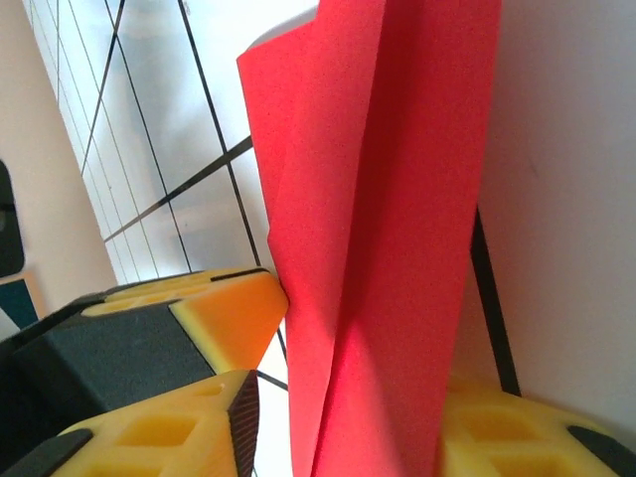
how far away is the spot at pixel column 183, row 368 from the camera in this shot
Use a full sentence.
The distance from the camera to the spot at pixel column 183, row 368 is 113 mm.
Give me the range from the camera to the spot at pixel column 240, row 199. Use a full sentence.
The depth of the spot at pixel column 240, row 199 is 154 mm.
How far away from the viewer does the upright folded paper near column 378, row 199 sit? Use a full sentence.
Measured from the camera, the upright folded paper near column 378, row 199 is 75 mm away.
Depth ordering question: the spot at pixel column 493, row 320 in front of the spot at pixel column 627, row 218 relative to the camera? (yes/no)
No.
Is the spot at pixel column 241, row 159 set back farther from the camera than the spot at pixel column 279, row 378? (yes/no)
No.
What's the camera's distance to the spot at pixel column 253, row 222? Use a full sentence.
The depth at the spot at pixel column 253, row 222 is 151 mm.
